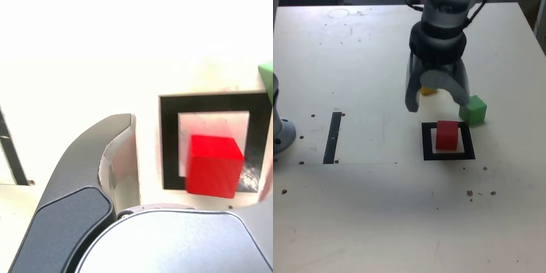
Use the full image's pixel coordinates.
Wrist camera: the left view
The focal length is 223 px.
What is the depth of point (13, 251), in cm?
35.3
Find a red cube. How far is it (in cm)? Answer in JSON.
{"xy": [214, 165], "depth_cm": 17.9}
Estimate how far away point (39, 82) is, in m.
0.22
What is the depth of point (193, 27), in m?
0.17
